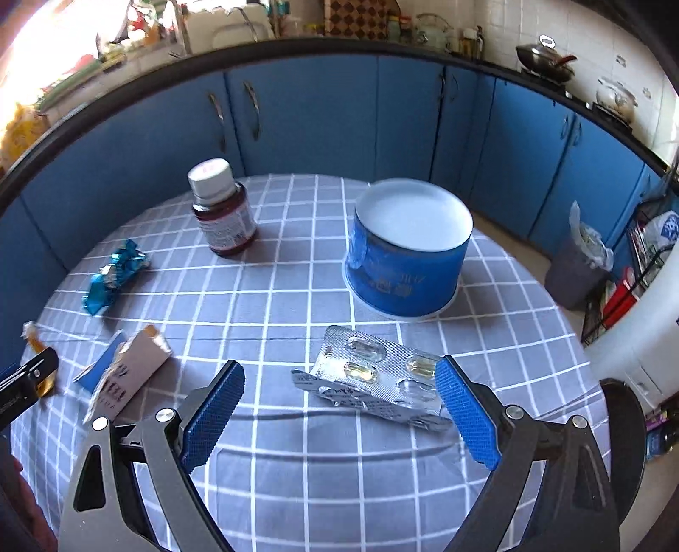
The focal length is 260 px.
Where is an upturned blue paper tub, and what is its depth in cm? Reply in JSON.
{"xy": [407, 251], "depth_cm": 12.5}
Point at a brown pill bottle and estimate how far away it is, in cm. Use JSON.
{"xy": [223, 212], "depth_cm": 16.7}
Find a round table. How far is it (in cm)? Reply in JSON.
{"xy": [296, 488], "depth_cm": 10.0}
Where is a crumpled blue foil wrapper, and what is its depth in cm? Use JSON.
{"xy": [114, 276], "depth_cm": 16.0}
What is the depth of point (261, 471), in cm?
10.4
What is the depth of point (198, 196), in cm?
15.8
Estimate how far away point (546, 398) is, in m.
0.116
